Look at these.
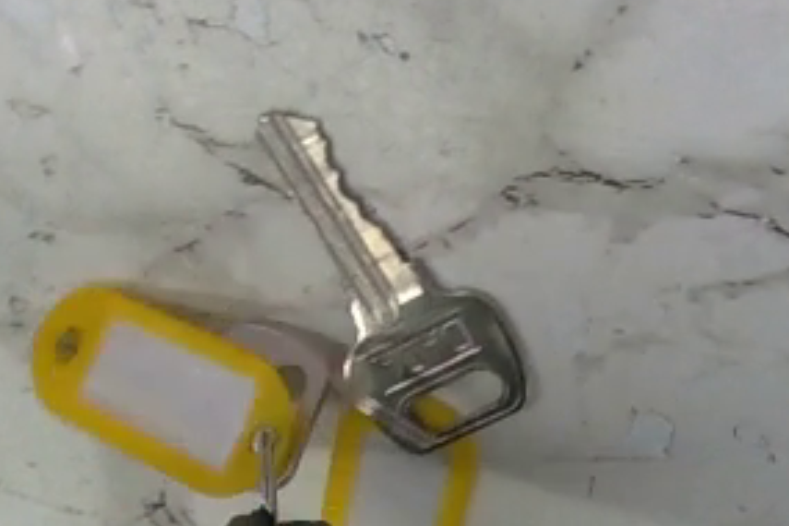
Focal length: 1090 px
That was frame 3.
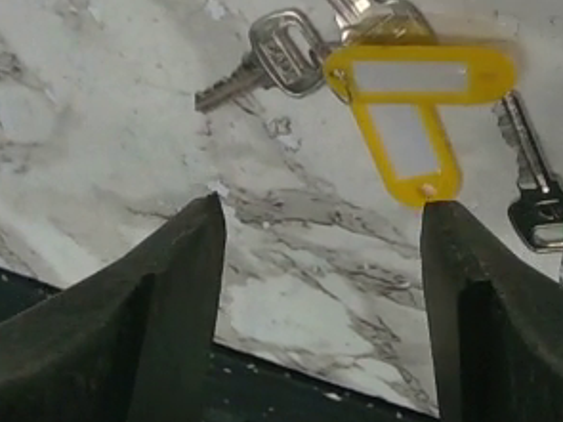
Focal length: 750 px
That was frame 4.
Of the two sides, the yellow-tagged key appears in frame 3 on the left.
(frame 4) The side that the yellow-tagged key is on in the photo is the right.
